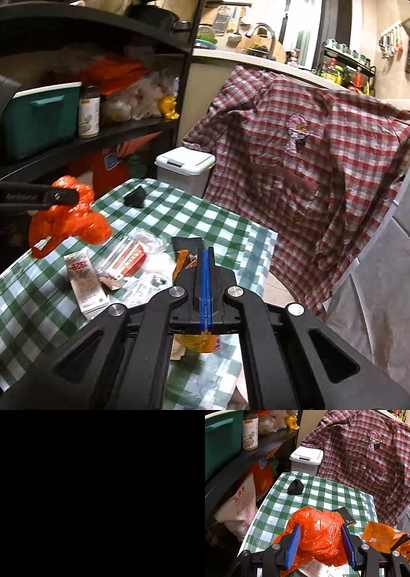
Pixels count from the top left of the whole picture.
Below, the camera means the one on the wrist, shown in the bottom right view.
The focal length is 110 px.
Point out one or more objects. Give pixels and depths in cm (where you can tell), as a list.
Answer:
- orange snack packet (382,537)
- orange plastic bag (319,533): 10.0 cm

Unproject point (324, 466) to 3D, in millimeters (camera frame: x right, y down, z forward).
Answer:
(128, -211, 804)

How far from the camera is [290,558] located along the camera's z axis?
6.8cm

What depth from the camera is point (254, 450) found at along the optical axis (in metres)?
0.334

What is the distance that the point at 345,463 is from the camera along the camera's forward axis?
75.9cm

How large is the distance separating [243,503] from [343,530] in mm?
426

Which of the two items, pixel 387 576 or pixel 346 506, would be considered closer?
pixel 387 576

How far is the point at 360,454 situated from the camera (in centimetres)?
64.2

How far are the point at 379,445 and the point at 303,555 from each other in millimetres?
714

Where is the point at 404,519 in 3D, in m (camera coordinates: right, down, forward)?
(0.562, 0.145, 0.424)

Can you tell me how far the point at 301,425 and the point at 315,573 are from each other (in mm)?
844

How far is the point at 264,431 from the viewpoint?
445 millimetres

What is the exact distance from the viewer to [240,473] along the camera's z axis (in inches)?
10.83

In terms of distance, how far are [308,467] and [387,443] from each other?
0.531 m

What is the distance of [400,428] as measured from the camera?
35.4 cm

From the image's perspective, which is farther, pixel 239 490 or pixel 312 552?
pixel 239 490

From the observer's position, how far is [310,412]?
604mm

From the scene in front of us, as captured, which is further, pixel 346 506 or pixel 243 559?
pixel 346 506
